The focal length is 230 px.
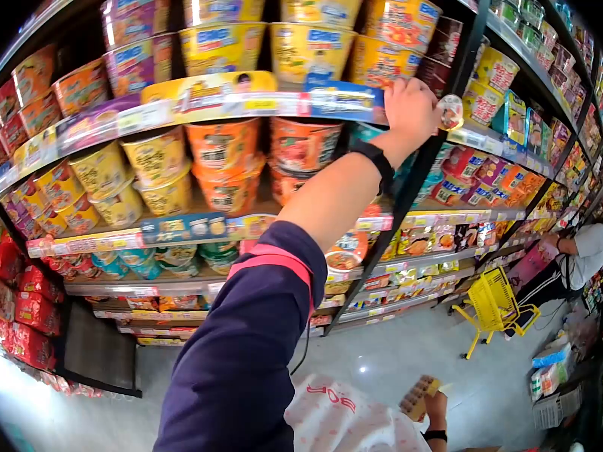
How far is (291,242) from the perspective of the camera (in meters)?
0.216

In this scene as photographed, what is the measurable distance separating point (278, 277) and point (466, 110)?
58.5 centimetres

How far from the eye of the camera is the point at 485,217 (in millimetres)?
657

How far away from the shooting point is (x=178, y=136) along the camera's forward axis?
350 millimetres

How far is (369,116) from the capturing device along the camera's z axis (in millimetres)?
331

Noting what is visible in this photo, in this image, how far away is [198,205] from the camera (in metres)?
0.512

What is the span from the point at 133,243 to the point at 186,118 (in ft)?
1.103

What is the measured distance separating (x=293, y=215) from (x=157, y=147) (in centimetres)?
27.7

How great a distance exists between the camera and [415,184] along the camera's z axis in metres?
0.468

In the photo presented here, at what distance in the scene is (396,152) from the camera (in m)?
0.269

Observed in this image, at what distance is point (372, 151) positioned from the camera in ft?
0.843

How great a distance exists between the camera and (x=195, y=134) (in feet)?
1.085

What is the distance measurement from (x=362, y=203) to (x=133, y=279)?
751mm

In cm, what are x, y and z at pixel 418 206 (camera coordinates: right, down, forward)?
(32.4, -5.8, 58.8)

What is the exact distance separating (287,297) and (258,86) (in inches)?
10.98

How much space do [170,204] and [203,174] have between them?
10.6 centimetres

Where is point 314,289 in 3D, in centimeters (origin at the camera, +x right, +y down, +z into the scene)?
(1.3, 6.4, 22.7)

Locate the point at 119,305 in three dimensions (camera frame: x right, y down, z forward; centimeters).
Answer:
(-82.5, 34.2, 75.8)
